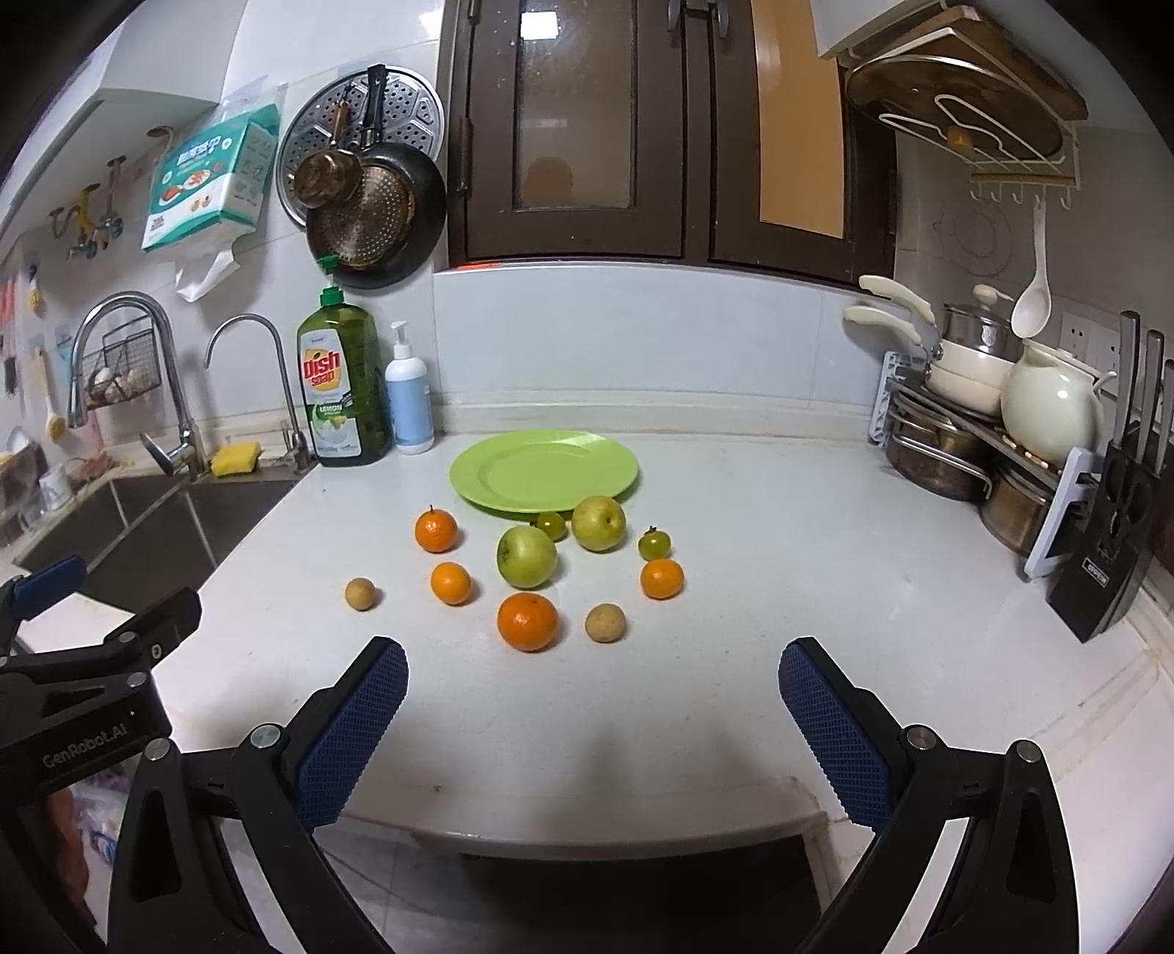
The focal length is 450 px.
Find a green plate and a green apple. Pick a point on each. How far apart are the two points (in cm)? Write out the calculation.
Green plate: at (523, 472), depth: about 54.8 cm
Green apple: at (527, 555), depth: about 34.8 cm
Offset in the image plane: about 8.6 cm
Depth offset = 54.8 - 34.8 = 20.0 cm
Total distance = sqrt(offset in the image plane^2 + depth offset^2) = sqrt(8.6^2 + 20.0^2) = 21.8 cm
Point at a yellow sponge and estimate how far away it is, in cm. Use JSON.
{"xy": [238, 459], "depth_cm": 59.4}
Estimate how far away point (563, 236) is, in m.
0.605
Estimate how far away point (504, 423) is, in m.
0.671
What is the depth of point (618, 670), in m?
0.296
